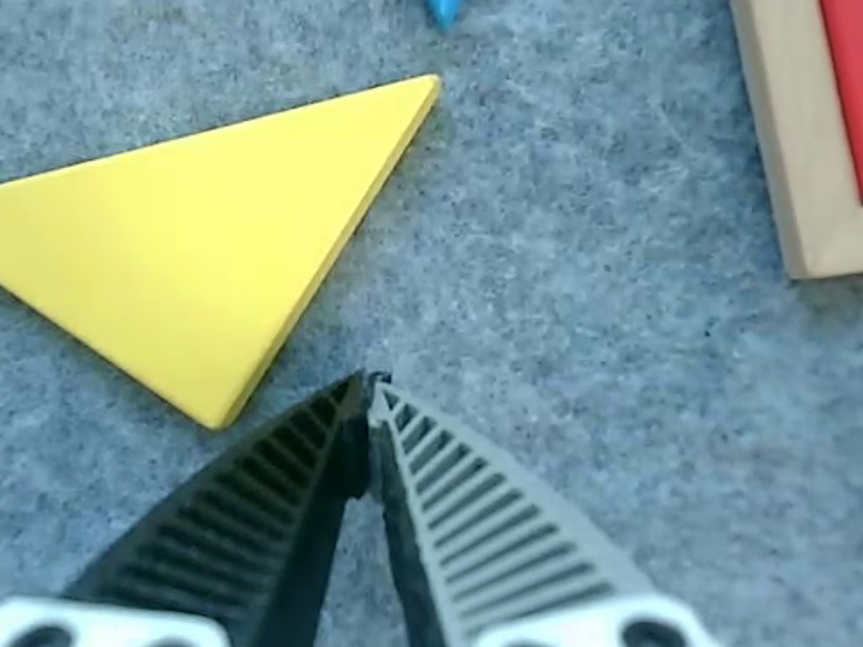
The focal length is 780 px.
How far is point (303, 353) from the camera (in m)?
0.13
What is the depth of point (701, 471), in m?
0.12
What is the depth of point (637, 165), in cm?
12.6
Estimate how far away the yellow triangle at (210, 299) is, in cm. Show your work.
Physical size ≈ 4.5 cm
Endpoints: (170, 141), (240, 413)
Size in pixels = √((240 − 170)² + (413 − 141)²) = 281 px
Depth = focal length × physical size ÷ size in pixels = 780 × 4.5 ÷ 281 = 12.5 cm
